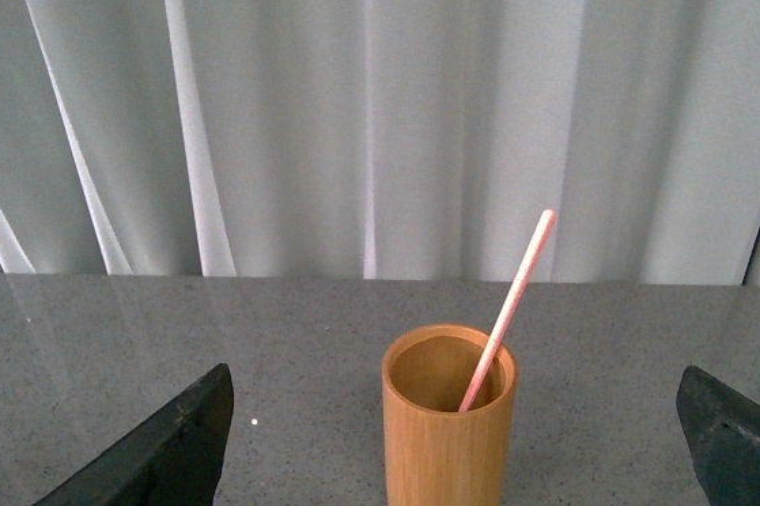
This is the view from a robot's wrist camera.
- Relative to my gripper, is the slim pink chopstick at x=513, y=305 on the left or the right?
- Right.
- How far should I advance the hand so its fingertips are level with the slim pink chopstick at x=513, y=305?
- 18.8 centimeters.
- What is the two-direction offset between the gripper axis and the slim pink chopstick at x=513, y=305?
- Right: 5.9 centimeters, down: 11.5 centimeters.
